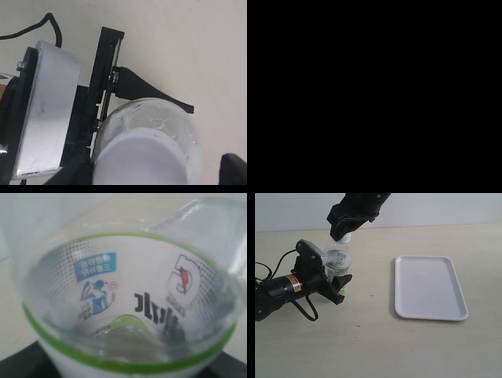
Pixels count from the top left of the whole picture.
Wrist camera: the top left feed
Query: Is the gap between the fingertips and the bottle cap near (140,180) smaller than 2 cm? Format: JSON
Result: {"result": true}
